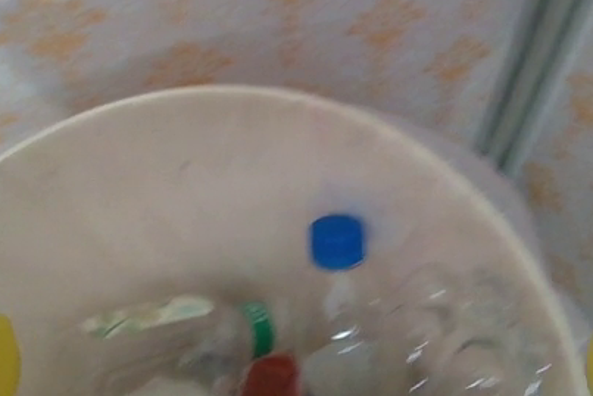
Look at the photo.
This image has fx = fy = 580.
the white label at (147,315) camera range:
34 cm.
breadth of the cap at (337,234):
3 cm.
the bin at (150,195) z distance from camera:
31 cm.
